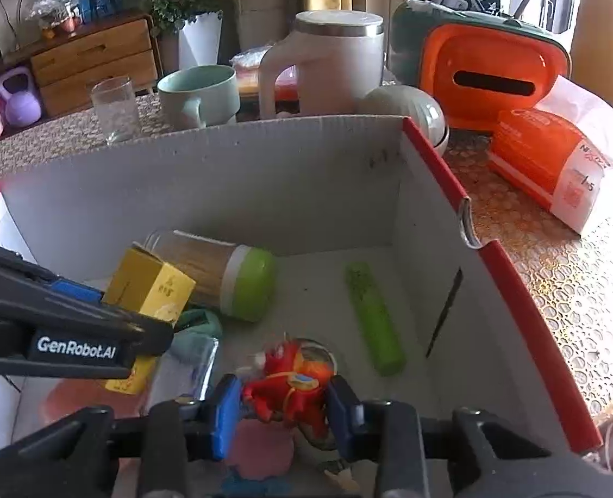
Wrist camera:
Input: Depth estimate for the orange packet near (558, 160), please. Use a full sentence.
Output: In this image, the depth of the orange packet near (558, 160) is roughly 30.6 centimeters.
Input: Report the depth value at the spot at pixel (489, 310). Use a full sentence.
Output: The spot at pixel (489, 310) sits 15.0 centimeters from the camera.
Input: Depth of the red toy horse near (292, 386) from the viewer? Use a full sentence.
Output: Measured from the camera, the red toy horse near (292, 386) is 13.5 centimeters away.
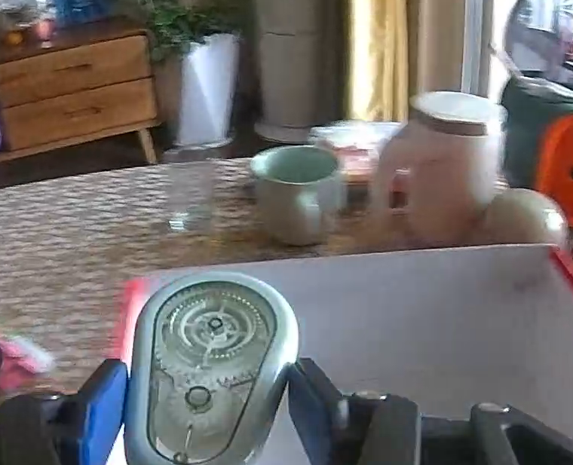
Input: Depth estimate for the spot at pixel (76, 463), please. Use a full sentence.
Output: In this image, the depth of the spot at pixel (76, 463) is roughly 8.7 centimeters.
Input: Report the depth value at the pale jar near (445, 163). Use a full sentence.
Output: The pale jar near (445, 163) sits 47.9 centimeters from the camera.
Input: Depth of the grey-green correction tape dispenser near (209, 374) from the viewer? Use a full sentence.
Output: Measured from the camera, the grey-green correction tape dispenser near (209, 374) is 13.6 centimeters away.
